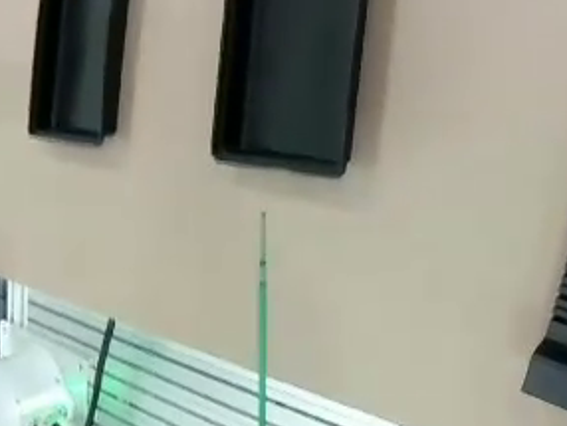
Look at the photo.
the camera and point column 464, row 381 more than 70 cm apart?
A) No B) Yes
A) No
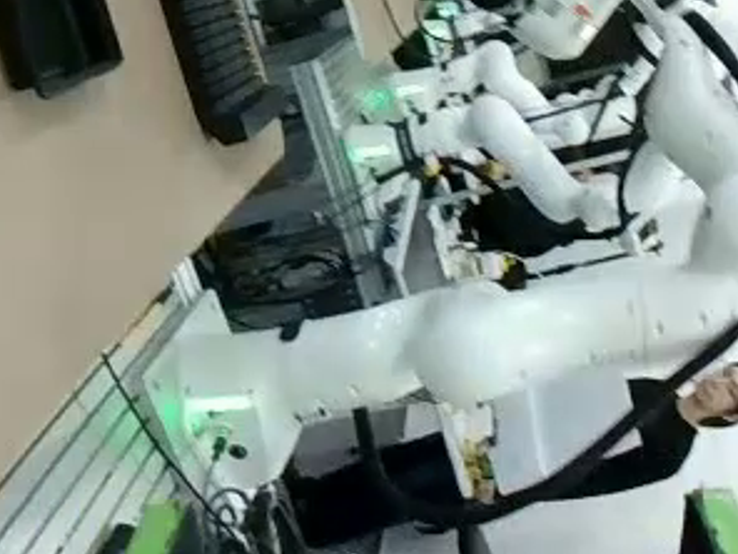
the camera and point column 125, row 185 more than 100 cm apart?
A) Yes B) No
B) No
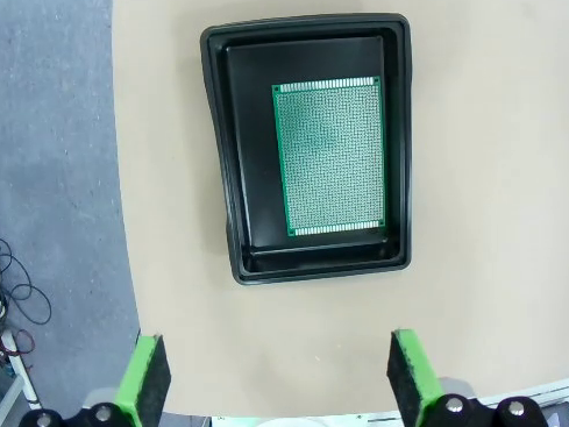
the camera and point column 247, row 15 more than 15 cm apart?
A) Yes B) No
A) Yes
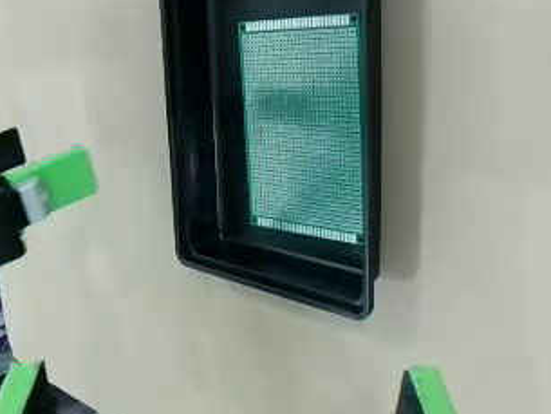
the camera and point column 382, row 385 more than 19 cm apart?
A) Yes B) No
A) Yes
